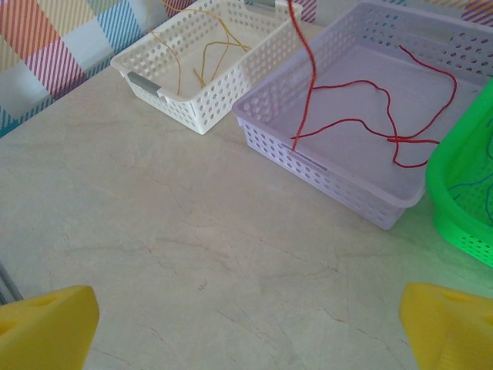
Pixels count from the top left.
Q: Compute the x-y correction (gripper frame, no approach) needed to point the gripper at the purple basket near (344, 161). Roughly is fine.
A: 0.14 m right, 0.09 m down
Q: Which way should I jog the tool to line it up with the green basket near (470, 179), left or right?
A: right
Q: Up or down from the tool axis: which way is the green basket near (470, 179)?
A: down
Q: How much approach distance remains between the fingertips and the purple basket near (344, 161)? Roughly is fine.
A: around 0.33 m
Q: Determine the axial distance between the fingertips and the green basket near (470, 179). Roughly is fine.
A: around 0.28 m
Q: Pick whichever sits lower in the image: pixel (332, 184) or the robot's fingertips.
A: the robot's fingertips
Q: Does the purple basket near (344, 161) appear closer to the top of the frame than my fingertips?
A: yes
